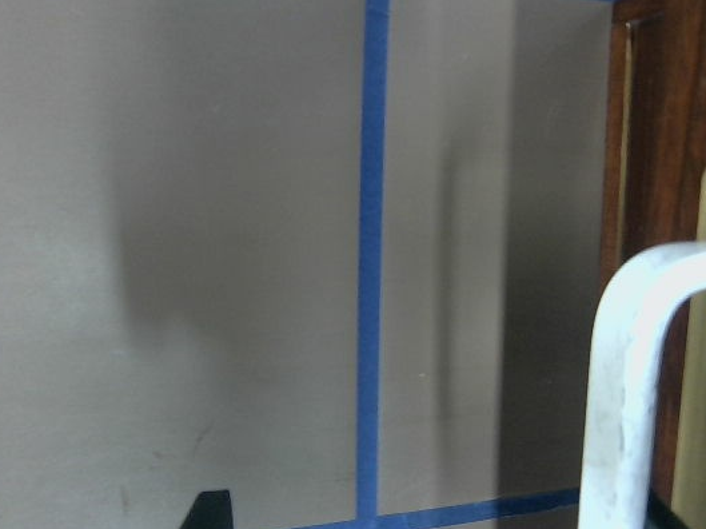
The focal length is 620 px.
In the eye-in-hand camera, the up/down gap between the gripper's aim and the small metal handle @ 613,412 is 0.033 meters up.
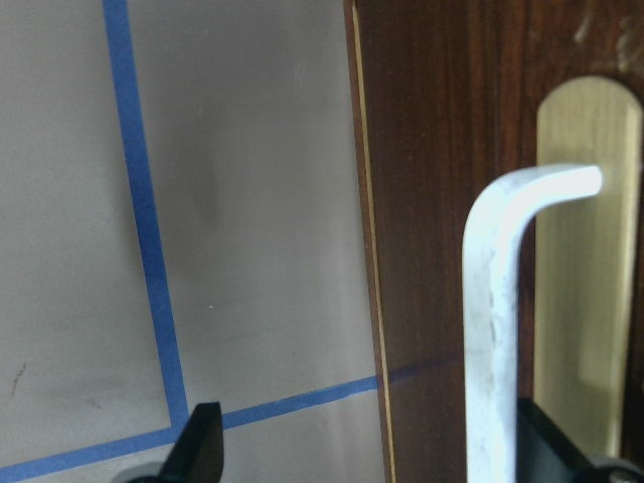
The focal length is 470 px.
In the eye-in-hand camera, the up/down gap between the gripper's aim and the metal handle @ 492,323 is 0.043 meters up.
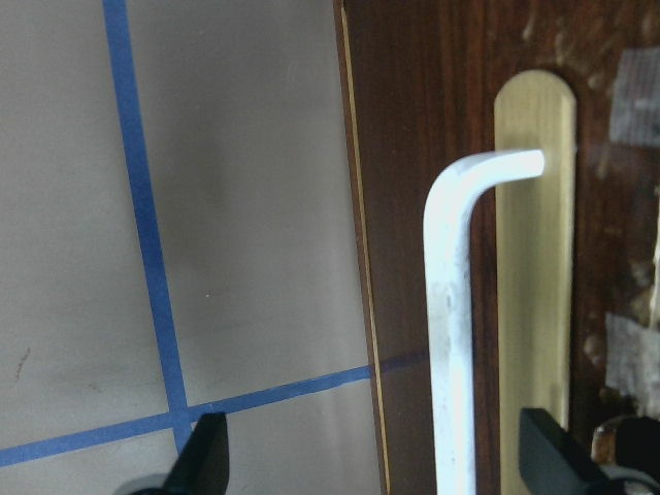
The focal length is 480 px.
In the eye-in-hand camera, the up/down gap between the gripper's aim and the closed dark-brown wooden drawer @ 413,124 is 0.105 meters up.
